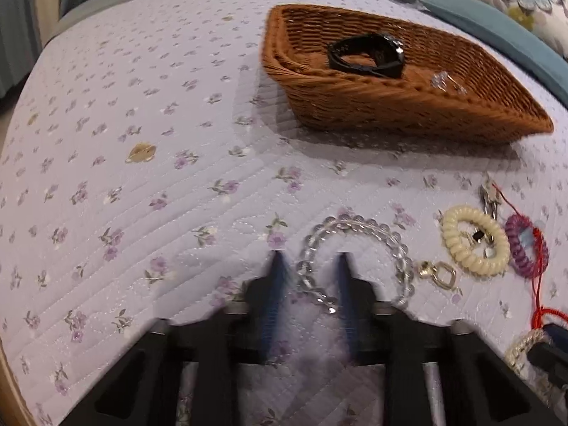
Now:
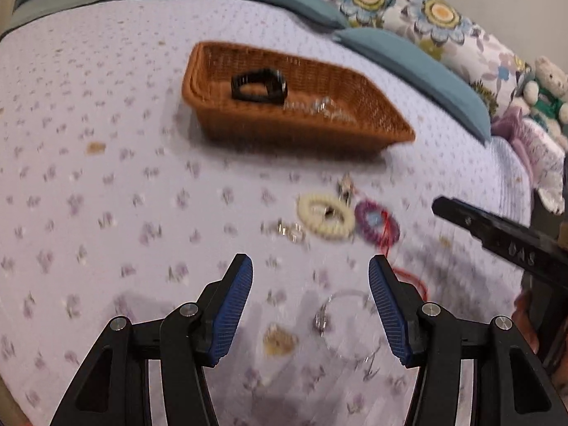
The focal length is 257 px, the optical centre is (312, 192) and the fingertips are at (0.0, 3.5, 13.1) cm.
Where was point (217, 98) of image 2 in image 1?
[316, 70]
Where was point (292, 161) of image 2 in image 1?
[423, 159]
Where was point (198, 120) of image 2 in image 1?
[290, 104]
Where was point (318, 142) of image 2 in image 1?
[449, 130]
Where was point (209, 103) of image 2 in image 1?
[310, 76]
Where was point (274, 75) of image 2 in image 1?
[386, 40]
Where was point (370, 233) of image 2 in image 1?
[522, 261]
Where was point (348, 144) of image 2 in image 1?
[482, 132]
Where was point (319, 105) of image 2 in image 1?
[438, 80]
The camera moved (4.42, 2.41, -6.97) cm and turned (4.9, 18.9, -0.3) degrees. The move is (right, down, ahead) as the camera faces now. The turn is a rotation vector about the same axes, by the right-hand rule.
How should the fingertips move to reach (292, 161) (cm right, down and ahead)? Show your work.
Same point in image 1: (423, 159)
Lens distortion: too large to triangulate
Estimated depth ≈ 28.1 cm
Right of the camera = (x - centre x) × depth / focal length = (292 - 312) × 28.1 / 257 = -2.2 cm
Down from the camera = (y - centre y) × depth / focal length = (161 - 192) × 28.1 / 257 = -3.4 cm
Offset = (right, down, depth) - fingertips = (-2.2, -3.4, 28.1) - (0.0, 3.5, 13.1) = (-2.2, -6.9, 15.0) cm
Would closing now pinch that exact spot? no
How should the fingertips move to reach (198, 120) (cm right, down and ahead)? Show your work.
Same point in image 1: (290, 104)
Lens distortion: too large to triangulate
Estimated depth ≈ 23.2 cm
Right of the camera ≈ -11.4 cm
Down from the camera ≈ -7.3 cm
Offset = (right, down, depth) - fingertips = (-11.4, -7.3, 23.2) - (0.0, 3.5, 13.1) = (-11.4, -10.8, 10.1) cm
Would closing now pinch that exact spot? no
